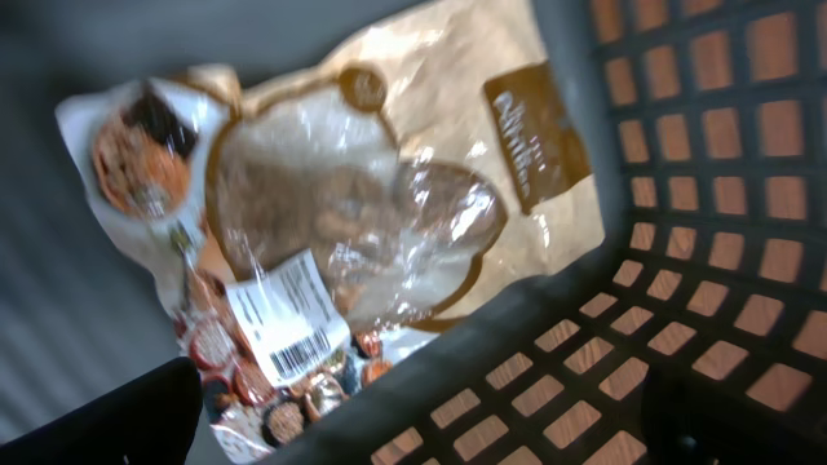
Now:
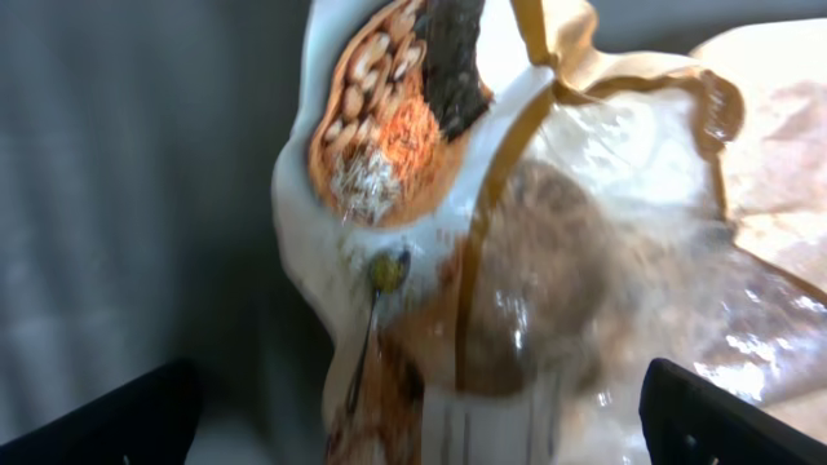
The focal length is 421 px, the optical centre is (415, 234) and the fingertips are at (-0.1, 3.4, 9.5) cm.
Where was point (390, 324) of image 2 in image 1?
[197, 262]
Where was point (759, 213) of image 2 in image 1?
[415, 133]
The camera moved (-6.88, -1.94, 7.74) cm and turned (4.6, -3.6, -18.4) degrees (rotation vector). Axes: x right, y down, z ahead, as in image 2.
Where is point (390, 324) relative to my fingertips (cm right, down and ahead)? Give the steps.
In image 1: (197, 262)
Lens distortion: small
With the camera's turn undone = (197, 262) rotated by (-4.6, 3.6, 18.4) degrees = (226, 230)
Shift in x = 226 - 390 = -164 px
Pixels from centre = 226 - 415 = -189 px
Depth = (focal length * move right - pixels from centre * move ahead) / shift = (421 * (-6.88) - (-189) * 7.74) / (-164) = (-2896.48 - (-1462.86)) / (-164) = -1433.62 / (-164) = 8.7 cm
Right of the camera = (x - centre x) * depth / focal length = (390 - 415) * 8.7 / 421 = -0.5 cm
Down from the camera = (y - centre y) * depth / focal length = (324 - 234) * 8.7 / 421 = 1.9 cm
From the fingertips = (right, down, depth) - fingertips = (-0.5, 1.9, 8.7) - (-0.1, 3.4, 9.5) = (-0.4, -1.5, -0.8) cm
Between the fingers? maybe
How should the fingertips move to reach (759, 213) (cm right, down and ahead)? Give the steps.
In image 1: (415, 133)
Lens distortion: small
With the camera's turn undone = (415, 133) rotated by (-4.6, 3.6, 18.4) degrees = (467, 177)
Shift in x = 467 - 759 = -292 px
Pixels from centre = 467 - 415 = 52 px
Depth = (focal length * move right - pixels from centre * move ahead) / shift = (421 * (-6.88) - 52 * 7.74) / (-292) = (-2896.48 - 402.48) / (-292) = -3298.96 / (-292) = 11.3 cm
Right of the camera ≈ 9.4 cm
Down from the camera ≈ -0.6 cm
From the fingertips = (right, down, depth) - fingertips = (9.4, -0.6, 11.3) - (-0.1, 3.4, 9.5) = (9.5, -4.0, 1.8) cm
Between the fingers? no
